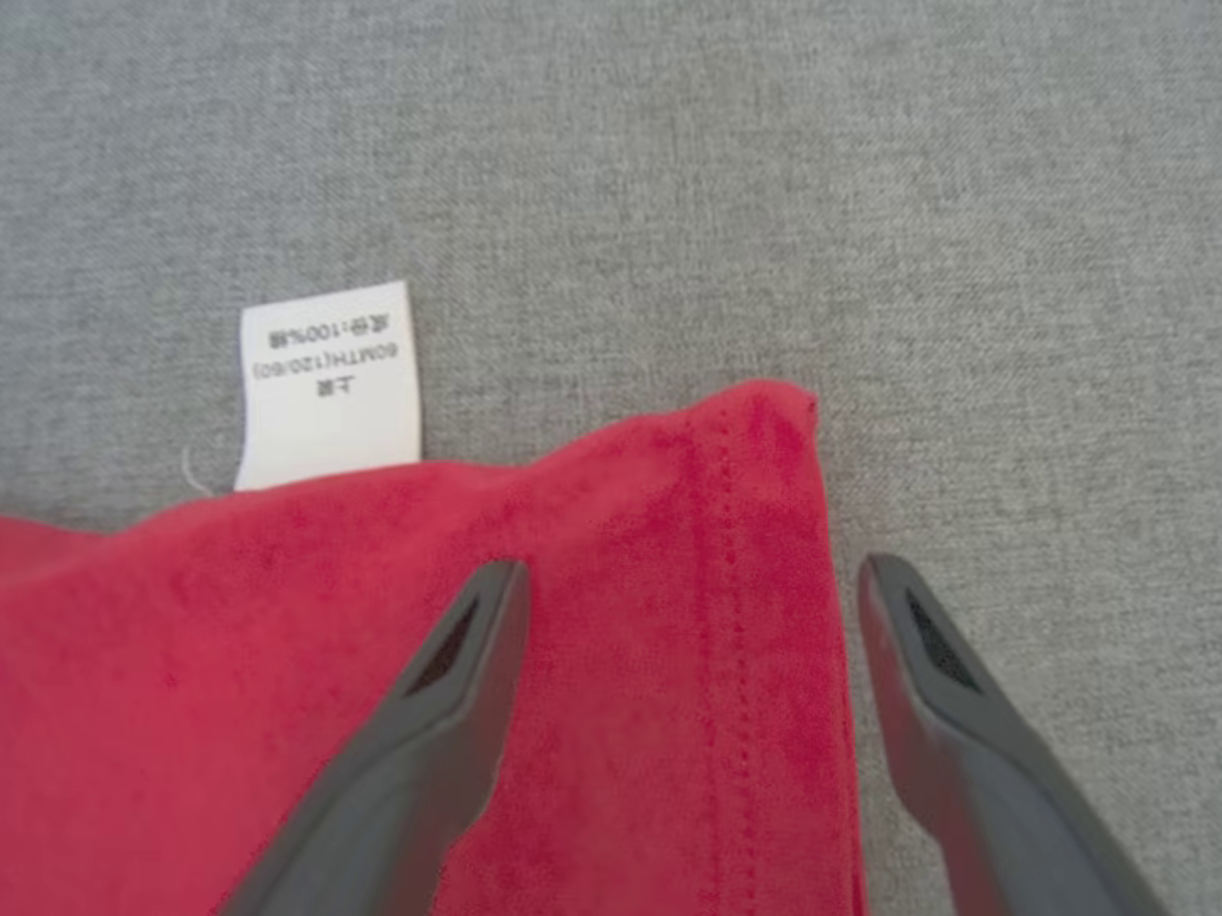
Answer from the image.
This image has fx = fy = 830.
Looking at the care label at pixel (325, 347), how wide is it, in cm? Approximately 2.6 cm
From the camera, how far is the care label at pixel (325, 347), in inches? Approximately 4.9 in
